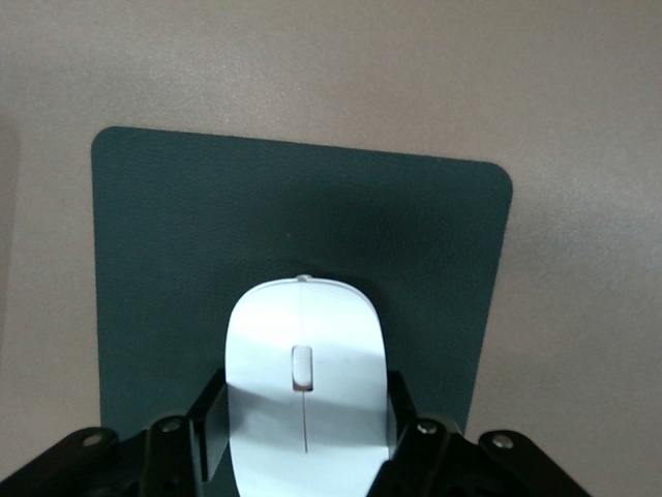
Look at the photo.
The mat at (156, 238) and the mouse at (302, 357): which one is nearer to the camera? The mouse is nearer the lens.
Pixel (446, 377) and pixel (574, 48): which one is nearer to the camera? Pixel (574, 48) is nearer the lens.
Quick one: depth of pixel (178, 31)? Roughly 5.7 inches from the viewpoint.
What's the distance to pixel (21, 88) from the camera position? Approximately 6.0 inches.
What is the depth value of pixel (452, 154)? I'd estimate 6.0 inches.
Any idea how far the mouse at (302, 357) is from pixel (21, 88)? It comes to 5.8 inches.
